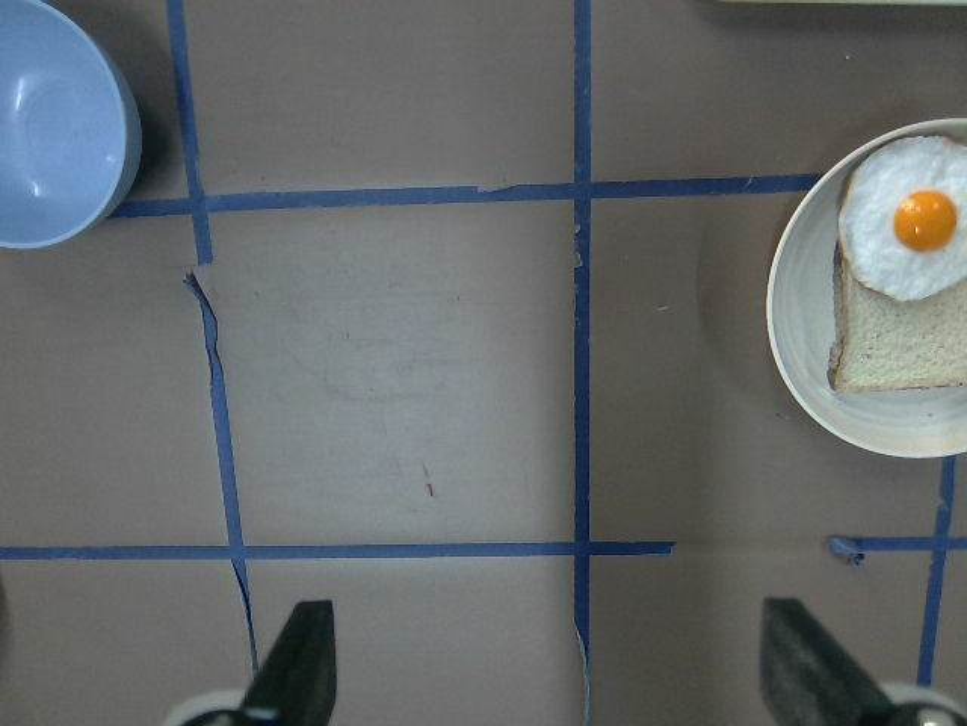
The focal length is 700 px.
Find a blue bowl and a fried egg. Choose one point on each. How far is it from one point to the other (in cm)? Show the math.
Blue bowl: pixel (68, 112), depth: about 43.3 cm
Fried egg: pixel (904, 204), depth: about 39.8 cm
Offset across the image: about 50.3 cm
Depth offset = 43.3 - 39.8 = 3.5 cm
Total distance = sqrt(offset across the image^2 + depth offset^2) = sqrt(50.3^2 + 3.5^2) = 50.4 cm
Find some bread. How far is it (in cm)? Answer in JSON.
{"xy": [895, 344], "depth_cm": 42.7}
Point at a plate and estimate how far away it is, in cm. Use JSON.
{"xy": [914, 424], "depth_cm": 44.8}
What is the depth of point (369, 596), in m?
0.502
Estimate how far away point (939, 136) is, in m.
0.396
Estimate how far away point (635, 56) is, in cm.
41.7
